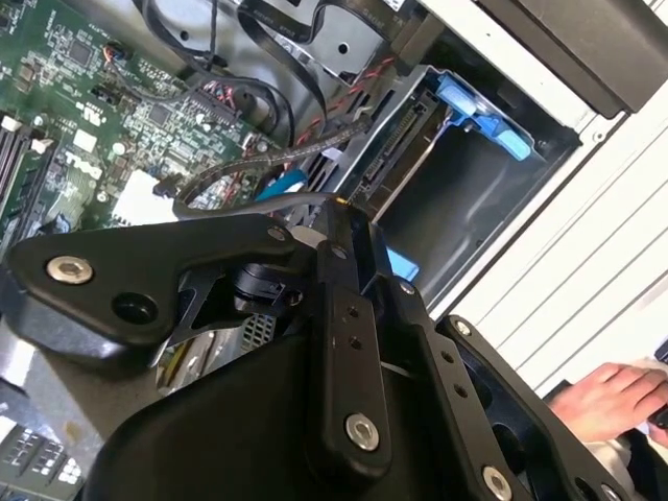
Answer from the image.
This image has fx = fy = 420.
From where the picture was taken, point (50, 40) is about 0.271 metres away.
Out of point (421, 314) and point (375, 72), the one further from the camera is point (375, 72).
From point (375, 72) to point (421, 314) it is 0.150 metres.
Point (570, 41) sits 0.144 metres from the camera.
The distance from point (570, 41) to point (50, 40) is 0.306 metres.
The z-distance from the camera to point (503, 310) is 0.397 metres.
